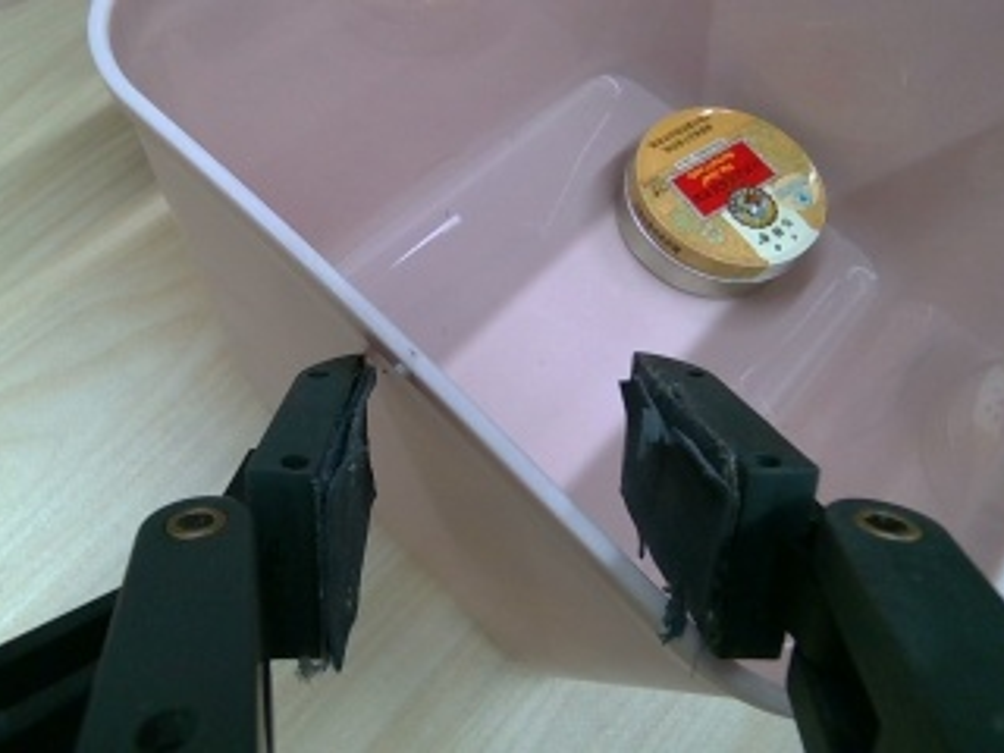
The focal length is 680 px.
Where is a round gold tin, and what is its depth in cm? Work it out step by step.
Pixel: (723, 211)
Endpoints: (631, 159), (805, 246)
Apparent size = √((805 - 631)² + (246 - 159)²) = 195 px
Physical size ≈ 6.5 cm
Depth = focal length · physical size / apparent size = 680 · 6.5 / 195 = 22.7 cm
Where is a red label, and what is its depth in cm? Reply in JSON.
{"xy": [735, 170], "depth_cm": 23.7}
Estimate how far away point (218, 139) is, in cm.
17.8
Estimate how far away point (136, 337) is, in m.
0.221
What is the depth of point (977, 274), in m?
0.225
